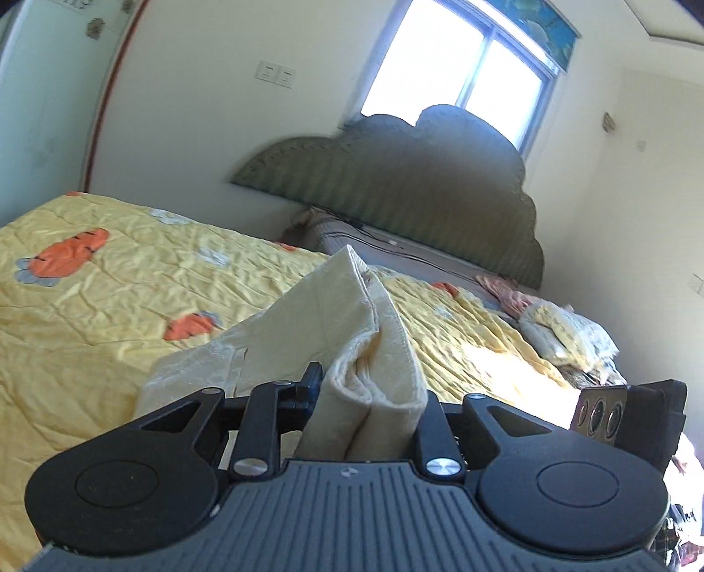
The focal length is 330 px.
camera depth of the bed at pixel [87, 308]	326 mm
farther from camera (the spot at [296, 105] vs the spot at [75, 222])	The spot at [296, 105]
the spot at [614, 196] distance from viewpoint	1670 mm
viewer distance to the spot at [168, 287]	456 mm
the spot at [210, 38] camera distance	1028 mm
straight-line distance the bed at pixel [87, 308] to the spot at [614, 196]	2689 mm
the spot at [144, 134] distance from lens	1165 mm
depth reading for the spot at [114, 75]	943 mm
